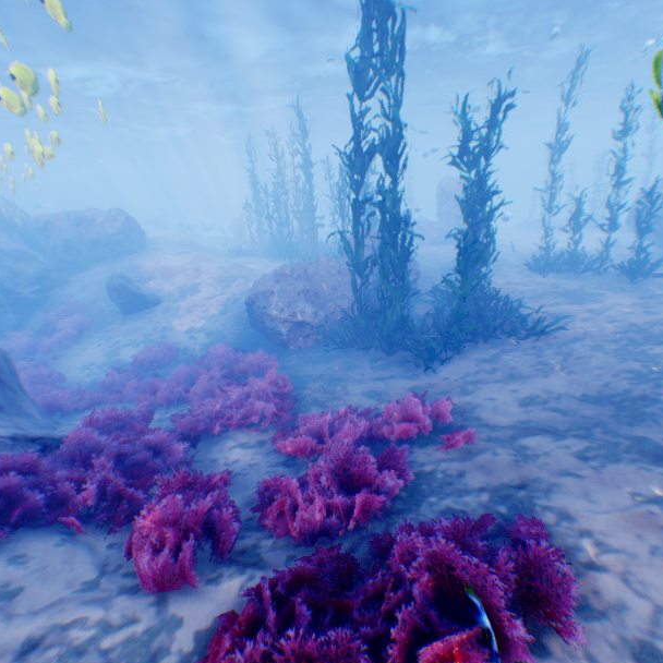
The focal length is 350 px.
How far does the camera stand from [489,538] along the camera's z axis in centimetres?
314

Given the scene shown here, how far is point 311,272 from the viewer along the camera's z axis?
1289 centimetres

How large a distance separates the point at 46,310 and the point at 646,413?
68.0ft

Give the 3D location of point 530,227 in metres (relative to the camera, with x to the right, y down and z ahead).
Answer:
(19.54, -10.22, 34.42)

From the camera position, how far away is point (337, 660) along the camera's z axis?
1.81 m

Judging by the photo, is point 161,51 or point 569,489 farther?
point 161,51

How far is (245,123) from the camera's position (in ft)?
128

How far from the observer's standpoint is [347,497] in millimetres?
3386

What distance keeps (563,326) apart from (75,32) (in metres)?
27.5

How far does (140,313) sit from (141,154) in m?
49.7

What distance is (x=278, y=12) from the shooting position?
18296 millimetres

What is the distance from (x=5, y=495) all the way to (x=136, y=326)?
473 inches

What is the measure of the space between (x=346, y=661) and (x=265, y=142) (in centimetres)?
5614

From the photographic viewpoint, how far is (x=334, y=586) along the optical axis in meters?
2.53

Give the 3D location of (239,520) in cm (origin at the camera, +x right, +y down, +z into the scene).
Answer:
(-89, 183, 337)

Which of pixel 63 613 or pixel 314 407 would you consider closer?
pixel 63 613

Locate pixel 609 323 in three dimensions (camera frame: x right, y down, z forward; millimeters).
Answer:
(6357, -184, 8044)

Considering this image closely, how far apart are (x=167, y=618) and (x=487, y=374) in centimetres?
642

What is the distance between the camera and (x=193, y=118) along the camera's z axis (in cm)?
3594

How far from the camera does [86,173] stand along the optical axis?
68.1 metres

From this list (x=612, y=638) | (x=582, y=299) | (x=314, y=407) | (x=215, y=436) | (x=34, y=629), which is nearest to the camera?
(x=612, y=638)

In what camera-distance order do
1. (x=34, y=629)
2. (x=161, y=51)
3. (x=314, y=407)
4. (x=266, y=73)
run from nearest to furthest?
1. (x=34, y=629)
2. (x=314, y=407)
3. (x=161, y=51)
4. (x=266, y=73)
